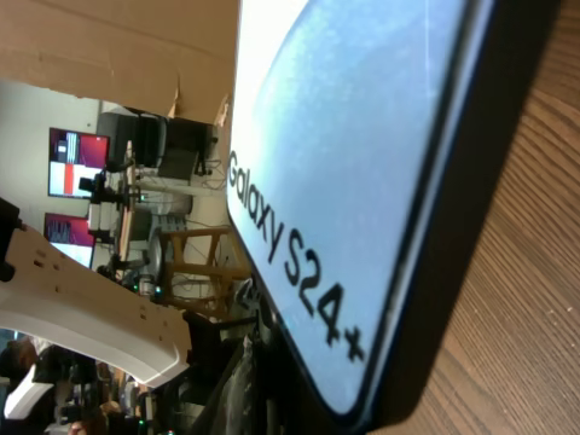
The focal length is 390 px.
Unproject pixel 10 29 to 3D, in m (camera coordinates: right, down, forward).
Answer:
(-0.468, -0.315, 0.644)

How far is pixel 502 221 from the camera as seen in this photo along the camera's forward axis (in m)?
0.268

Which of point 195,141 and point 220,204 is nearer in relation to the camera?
point 220,204

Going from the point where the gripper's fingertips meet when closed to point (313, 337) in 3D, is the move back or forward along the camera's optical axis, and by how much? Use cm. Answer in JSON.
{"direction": "back", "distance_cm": 4.1}

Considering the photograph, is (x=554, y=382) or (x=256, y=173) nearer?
(x=256, y=173)

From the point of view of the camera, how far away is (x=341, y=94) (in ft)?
0.152

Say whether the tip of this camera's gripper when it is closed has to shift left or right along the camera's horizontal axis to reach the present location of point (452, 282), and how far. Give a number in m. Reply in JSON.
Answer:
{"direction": "right", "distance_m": 0.017}

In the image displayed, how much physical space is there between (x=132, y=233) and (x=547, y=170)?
255.2 cm

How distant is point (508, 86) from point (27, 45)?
0.838m

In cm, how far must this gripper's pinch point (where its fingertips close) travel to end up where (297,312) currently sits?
4.1

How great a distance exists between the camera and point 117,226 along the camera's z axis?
2573 millimetres

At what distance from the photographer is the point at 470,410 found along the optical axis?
0.901ft

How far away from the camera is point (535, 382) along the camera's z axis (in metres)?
0.238

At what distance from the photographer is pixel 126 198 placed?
2.446m

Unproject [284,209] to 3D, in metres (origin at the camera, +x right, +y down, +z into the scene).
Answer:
(-0.001, -0.001, 0.065)

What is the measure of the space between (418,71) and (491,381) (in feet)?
0.945

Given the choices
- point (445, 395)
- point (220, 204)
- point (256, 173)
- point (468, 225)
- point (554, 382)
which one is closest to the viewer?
point (468, 225)

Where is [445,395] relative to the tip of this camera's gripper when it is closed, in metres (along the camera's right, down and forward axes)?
(0.117, 0.099, 0.199)

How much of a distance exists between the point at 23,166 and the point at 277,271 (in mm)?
4003

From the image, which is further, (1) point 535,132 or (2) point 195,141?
(2) point 195,141

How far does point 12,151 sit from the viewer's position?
10.782 feet

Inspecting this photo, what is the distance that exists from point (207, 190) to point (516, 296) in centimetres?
349.9

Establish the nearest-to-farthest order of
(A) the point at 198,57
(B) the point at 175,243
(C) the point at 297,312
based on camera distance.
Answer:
(C) the point at 297,312 < (A) the point at 198,57 < (B) the point at 175,243

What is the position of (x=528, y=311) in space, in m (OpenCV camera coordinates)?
(0.150, 0.059, 0.246)

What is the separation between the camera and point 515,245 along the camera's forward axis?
0.258 m

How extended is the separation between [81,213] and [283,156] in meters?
3.252

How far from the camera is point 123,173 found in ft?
8.385
